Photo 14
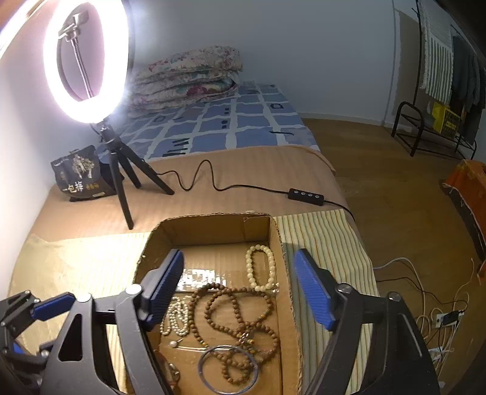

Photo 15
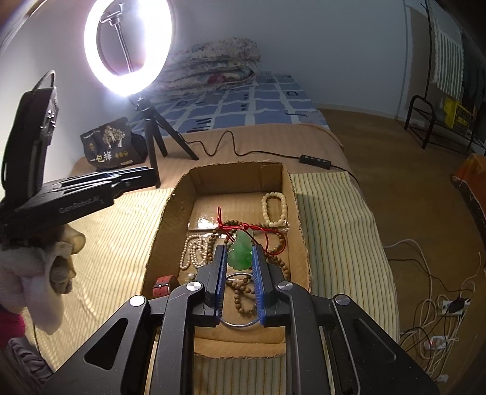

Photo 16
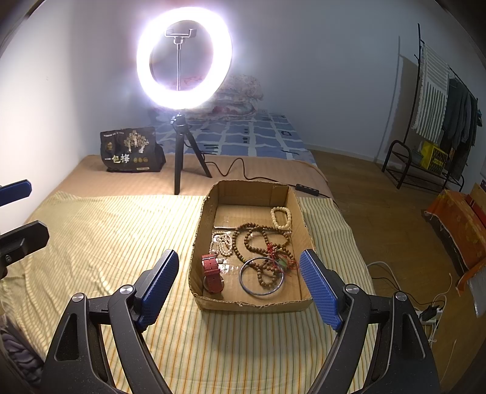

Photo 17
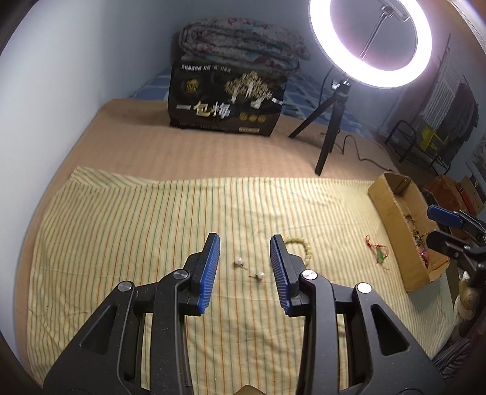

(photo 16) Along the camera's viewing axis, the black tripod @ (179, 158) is 45.4 cm out.
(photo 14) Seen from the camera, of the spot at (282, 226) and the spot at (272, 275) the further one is the spot at (282, 226).
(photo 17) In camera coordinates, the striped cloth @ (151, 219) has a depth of 22.5 cm.
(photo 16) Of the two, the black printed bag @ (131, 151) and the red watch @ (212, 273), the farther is the black printed bag.
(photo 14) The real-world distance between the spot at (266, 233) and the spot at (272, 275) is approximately 6.2 cm.
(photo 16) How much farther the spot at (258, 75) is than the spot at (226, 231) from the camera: 97.4 cm.
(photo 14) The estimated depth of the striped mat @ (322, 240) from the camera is 26.8 cm.
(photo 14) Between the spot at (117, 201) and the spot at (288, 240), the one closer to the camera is the spot at (288, 240).
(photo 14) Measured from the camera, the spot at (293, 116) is 67.7 cm away.
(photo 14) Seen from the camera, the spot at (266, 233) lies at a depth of 26.1 cm.
